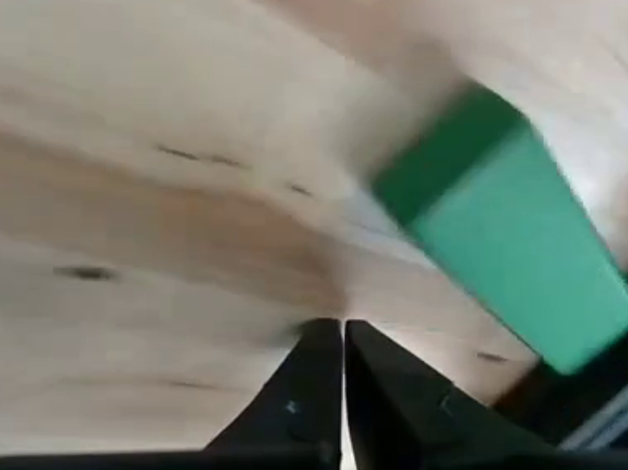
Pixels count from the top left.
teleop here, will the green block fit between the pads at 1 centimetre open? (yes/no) no
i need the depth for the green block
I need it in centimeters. 9.2 centimetres
